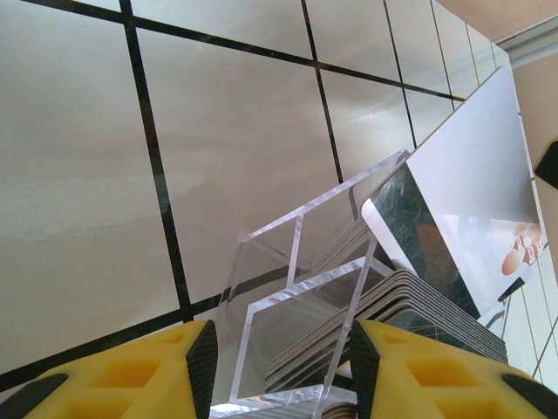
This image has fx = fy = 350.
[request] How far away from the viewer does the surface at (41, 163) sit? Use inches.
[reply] 3.6 inches.
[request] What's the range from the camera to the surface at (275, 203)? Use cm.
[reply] 14.9 centimeters.
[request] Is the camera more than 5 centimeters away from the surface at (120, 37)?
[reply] Yes.
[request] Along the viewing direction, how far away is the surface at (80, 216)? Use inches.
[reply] 3.8 inches.
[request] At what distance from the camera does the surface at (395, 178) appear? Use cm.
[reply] 9.7 centimeters.
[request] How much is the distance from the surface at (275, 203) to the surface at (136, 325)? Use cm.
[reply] 7.2 centimeters.
